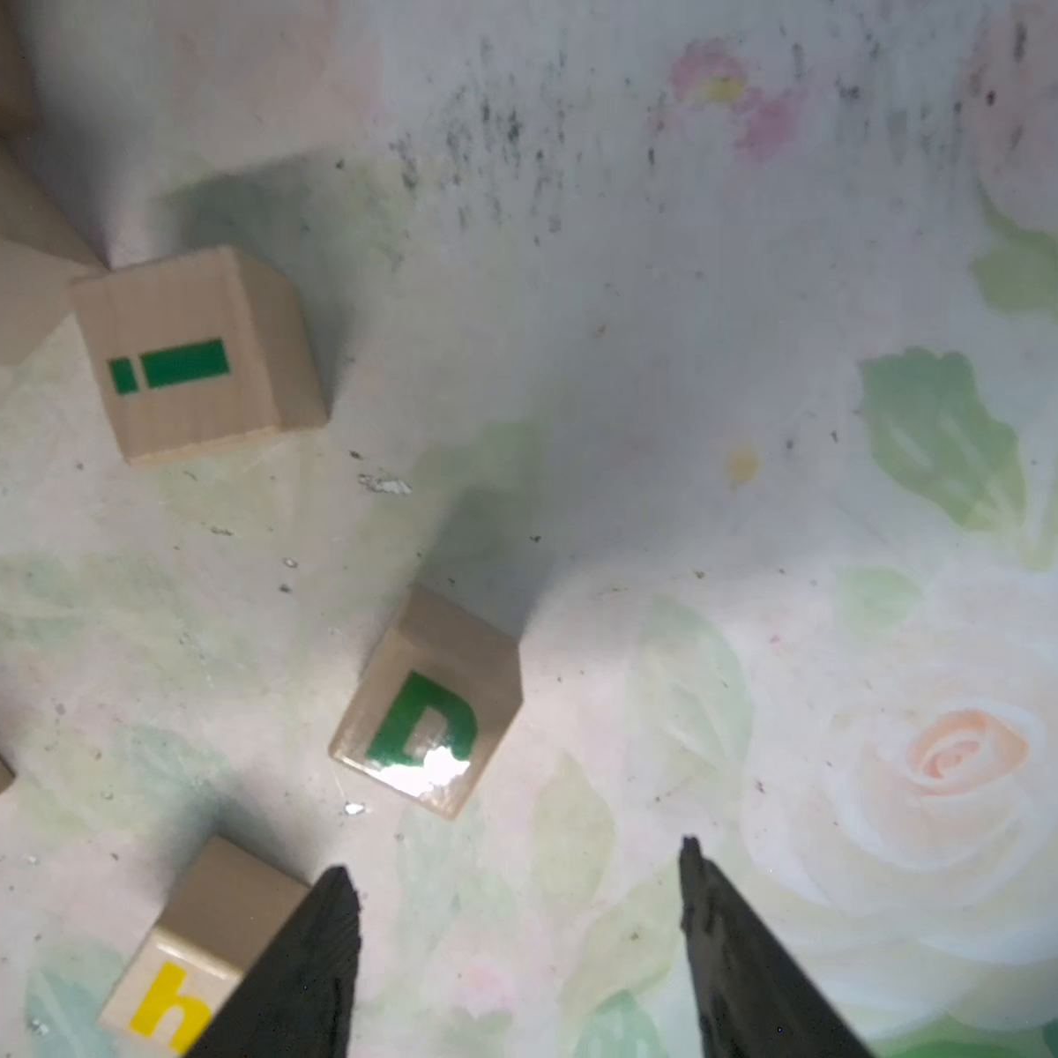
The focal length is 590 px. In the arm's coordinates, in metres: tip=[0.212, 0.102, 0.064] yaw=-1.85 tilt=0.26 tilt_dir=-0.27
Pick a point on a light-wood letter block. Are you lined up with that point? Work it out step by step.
Light-wood letter block: pixel (435, 703)
Going straight down, the gripper lands at: (507, 711)
Gap right in the picture ≈ -0.014 m
Gap up in the picture ≈ 0.017 m
Picture right, in the arm's axes = (cos(yaw), sin(yaw)) = (cos(-1.85), sin(-1.85)) = (-0.276, -0.961)
Picture up, in the arm's axes = (-sin(yaw), cos(yaw)) = (0.961, -0.276)
Move = gap right × picture right + gap up × picture up = -0.014 × (-0.276, -0.961) + 0.017 × (0.961, -0.276) = (0.020, 0.009) m
Target = tip + move = (0.212, 0.102) + (0.020, 0.009) = (0.232, 0.111) m
Distance to move = √(0.020² + 0.009²) = 0.022 m
Lined up (within 0.02 m)? 0.022 ≥ 0.02, so no
